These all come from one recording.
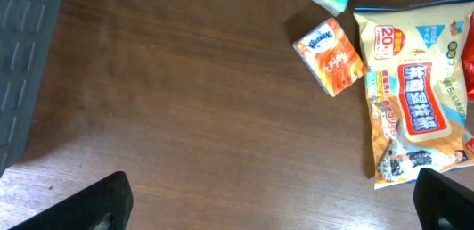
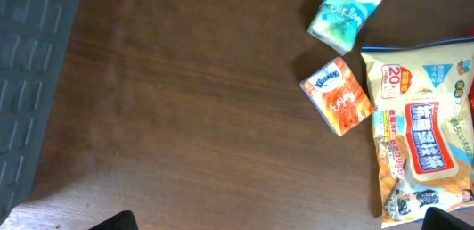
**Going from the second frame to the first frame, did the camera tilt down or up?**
Down.

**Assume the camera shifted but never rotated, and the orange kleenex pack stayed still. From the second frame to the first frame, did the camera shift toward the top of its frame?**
No.

